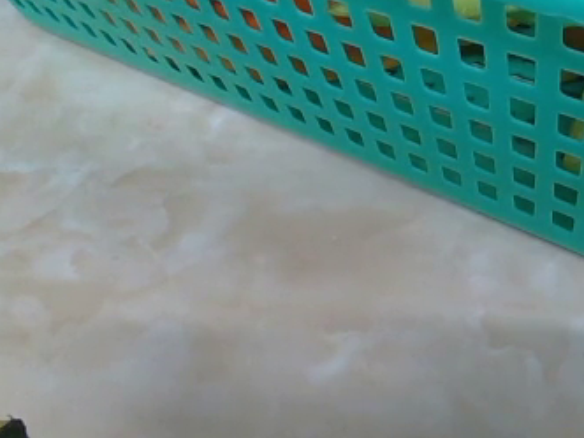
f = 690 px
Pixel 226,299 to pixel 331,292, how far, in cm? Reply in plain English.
Estimated: 3.0 cm.
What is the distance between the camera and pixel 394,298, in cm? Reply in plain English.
I'd estimate 18.8 cm.
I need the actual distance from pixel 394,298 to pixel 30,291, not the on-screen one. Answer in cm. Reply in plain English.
Looks like 10.7 cm.
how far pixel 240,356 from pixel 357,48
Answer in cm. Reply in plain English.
Close to 8.5 cm.
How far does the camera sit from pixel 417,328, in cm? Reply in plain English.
Close to 18.1 cm.
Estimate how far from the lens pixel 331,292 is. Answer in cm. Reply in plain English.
That's 19.3 cm.
